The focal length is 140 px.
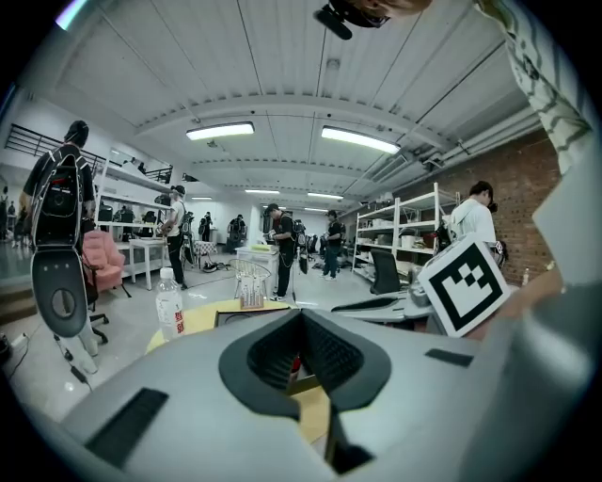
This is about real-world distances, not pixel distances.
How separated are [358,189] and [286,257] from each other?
3425 millimetres

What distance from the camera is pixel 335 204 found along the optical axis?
4.67 m

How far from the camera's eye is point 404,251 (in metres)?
2.80

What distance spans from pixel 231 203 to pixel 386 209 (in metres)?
4.58

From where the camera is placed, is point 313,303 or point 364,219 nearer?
point 313,303

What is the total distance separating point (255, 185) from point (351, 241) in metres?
3.80

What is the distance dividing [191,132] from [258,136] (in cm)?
119.8

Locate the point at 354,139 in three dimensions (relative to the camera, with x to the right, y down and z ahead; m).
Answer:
(0.749, -1.426, 1.702)

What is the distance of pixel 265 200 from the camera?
15.236ft

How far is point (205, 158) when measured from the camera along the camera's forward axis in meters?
3.03

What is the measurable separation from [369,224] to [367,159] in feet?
5.76

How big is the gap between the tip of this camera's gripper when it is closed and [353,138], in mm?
2282

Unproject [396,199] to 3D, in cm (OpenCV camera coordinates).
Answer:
(188.2, -81.7, 245.1)

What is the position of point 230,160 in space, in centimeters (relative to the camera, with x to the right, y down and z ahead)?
(-184.8, -210.4, 323.8)

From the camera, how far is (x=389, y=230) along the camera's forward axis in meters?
3.02

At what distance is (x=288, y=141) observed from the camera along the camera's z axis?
8.039 feet

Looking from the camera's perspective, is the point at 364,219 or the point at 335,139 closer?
the point at 335,139

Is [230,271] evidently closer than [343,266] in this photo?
Yes

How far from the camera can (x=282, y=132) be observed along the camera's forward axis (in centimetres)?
218.3

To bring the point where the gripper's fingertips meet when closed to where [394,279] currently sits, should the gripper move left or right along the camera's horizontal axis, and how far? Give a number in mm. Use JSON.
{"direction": "right", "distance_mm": 996}

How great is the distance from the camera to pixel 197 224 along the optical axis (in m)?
4.37

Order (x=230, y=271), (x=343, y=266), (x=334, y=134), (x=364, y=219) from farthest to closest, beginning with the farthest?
(x=343, y=266) > (x=364, y=219) > (x=230, y=271) > (x=334, y=134)

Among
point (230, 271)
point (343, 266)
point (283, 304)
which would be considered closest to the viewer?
point (283, 304)

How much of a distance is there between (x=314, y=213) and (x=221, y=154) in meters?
3.23

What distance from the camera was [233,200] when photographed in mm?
4514

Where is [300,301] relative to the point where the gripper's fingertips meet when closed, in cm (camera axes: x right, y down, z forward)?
(-1.9, 96.7, 214.1)

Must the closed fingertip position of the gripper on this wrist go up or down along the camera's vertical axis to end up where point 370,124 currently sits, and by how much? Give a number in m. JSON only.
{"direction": "up", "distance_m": 1.851}
